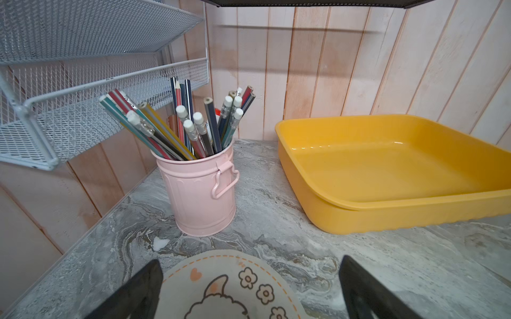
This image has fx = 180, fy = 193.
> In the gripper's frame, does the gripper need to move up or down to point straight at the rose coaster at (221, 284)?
Down.
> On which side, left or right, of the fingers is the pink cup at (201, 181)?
Left.
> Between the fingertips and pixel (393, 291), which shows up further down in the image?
Pixel (393, 291).
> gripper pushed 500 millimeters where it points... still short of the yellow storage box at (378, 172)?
Nope.
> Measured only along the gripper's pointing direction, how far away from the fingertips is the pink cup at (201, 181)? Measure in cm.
~10.6 centimeters.
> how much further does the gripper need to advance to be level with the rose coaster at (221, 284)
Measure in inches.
~2.1 inches.
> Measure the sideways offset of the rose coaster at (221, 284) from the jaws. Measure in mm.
33 millimeters left.
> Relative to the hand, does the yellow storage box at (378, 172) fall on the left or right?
Right.
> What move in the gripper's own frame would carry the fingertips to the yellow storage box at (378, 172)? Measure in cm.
23.7 centimeters right, 7.9 centimeters down and 22.6 centimeters forward.
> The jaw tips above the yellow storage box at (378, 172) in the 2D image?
Nope.
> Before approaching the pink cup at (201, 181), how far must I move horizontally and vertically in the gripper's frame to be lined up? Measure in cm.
5.6 centimeters left and 2.0 centimeters down.
